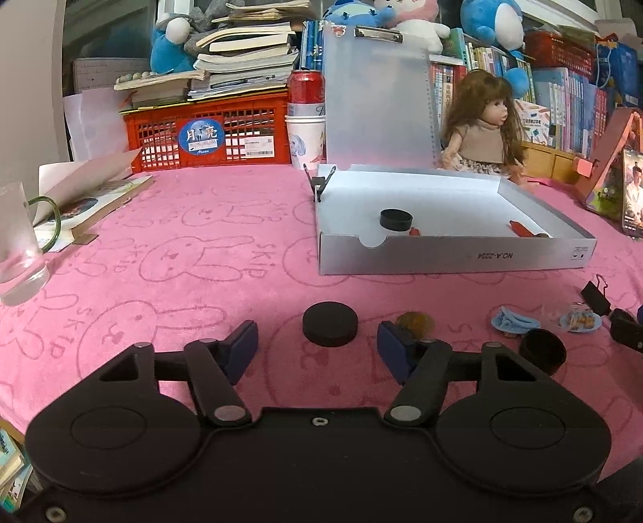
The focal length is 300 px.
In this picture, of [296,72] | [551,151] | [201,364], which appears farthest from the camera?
[551,151]

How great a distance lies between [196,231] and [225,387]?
26.0 centimetres

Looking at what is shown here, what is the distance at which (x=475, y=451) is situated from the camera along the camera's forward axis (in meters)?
0.043

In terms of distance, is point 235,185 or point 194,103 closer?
point 235,185

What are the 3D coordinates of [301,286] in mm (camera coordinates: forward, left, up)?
(217, 13, -24)

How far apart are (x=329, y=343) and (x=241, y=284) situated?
87 millimetres

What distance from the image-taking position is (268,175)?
49.1cm

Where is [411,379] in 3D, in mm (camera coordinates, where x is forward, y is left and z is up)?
(74, -25, -34)

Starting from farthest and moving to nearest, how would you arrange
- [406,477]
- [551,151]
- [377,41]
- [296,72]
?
[551,151]
[377,41]
[296,72]
[406,477]

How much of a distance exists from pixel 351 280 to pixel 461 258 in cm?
9.2

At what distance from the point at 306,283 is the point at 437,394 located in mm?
162

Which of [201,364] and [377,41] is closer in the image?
[201,364]

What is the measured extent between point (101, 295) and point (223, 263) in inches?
4.42

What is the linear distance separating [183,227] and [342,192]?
0.668ft

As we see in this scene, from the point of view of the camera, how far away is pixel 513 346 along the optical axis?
0.158 m

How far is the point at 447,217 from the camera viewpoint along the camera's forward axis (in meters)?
0.329

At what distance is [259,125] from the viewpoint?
54.5 centimetres

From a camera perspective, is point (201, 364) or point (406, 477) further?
point (201, 364)

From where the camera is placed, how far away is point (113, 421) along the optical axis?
0.047 m

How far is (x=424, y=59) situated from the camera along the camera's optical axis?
1.624 ft

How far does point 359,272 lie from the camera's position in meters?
0.227

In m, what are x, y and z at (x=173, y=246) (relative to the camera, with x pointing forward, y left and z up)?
(0.269, 0.143, 0.007)

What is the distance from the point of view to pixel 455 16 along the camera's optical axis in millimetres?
569
